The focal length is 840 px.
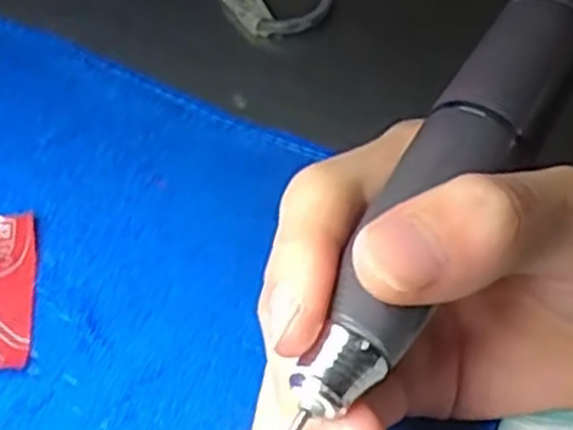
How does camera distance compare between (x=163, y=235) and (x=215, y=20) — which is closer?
(x=163, y=235)

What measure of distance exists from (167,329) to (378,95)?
5.08 inches

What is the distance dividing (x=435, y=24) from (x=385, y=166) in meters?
0.182

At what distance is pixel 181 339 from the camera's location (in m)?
0.250

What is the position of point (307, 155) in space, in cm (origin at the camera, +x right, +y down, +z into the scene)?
(0.8, -2.1, 29.8)

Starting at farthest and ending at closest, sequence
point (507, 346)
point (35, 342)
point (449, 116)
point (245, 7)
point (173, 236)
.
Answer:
point (245, 7) → point (173, 236) → point (35, 342) → point (507, 346) → point (449, 116)

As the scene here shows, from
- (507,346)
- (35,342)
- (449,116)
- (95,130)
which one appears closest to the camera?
(449,116)

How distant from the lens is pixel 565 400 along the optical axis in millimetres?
223

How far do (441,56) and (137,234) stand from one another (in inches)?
5.81

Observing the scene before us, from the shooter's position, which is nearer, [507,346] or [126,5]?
[507,346]

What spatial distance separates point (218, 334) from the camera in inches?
9.90

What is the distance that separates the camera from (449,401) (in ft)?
0.734

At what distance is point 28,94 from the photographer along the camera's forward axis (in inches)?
12.34

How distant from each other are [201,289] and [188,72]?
98 mm

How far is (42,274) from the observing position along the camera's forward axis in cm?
26.2

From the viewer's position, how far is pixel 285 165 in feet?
0.965

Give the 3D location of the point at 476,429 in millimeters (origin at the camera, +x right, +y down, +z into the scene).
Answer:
(52, 59, 228)

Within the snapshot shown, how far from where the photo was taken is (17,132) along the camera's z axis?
0.987 feet

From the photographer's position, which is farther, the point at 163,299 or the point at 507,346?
the point at 163,299

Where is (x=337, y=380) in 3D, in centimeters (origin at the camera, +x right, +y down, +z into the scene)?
(1.0, 3.1, 15.8)

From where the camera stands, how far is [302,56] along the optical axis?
0.333 metres

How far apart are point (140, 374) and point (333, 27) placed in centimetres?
17.0

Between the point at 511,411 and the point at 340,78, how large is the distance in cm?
15.3
